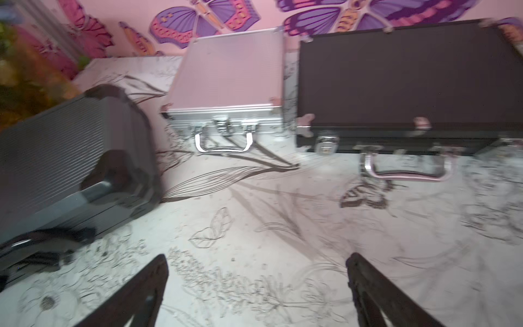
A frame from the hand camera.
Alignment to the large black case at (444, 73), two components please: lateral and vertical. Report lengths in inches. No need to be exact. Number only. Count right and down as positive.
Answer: [10, -3]
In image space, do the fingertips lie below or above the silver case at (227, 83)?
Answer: below
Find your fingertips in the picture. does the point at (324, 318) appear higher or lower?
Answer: lower
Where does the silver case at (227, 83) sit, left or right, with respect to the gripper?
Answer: left
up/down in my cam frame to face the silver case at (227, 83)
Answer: up
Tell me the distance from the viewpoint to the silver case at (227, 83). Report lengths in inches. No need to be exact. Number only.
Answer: 13
